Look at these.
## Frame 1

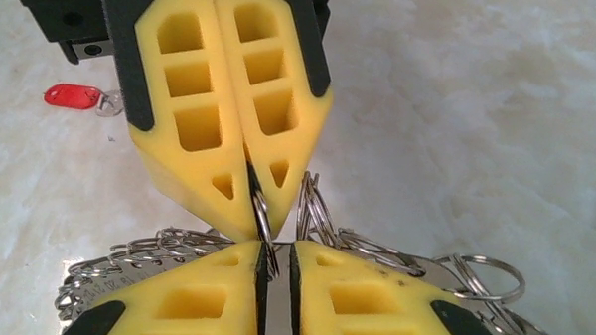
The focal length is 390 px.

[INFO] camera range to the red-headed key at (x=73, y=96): 30.9 cm.
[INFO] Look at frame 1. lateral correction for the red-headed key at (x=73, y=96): Left by 16.3 cm.
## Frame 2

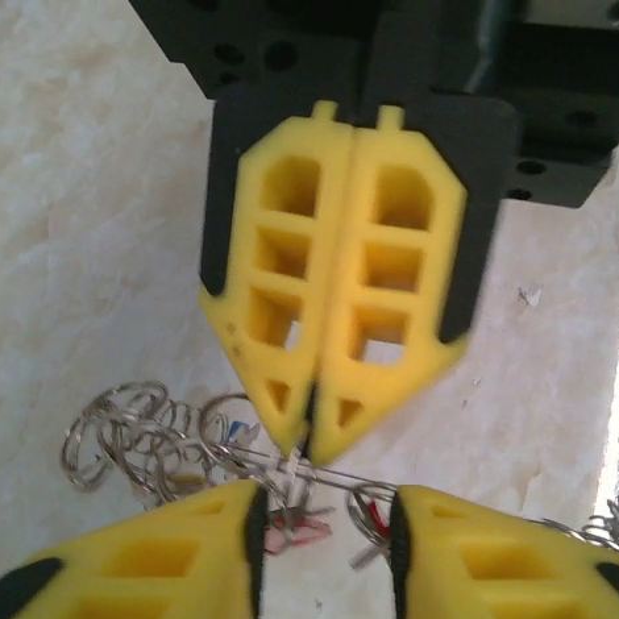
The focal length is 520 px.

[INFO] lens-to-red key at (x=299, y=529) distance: 29.2 cm.
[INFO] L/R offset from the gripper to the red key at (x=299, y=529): Left by 1.6 cm.
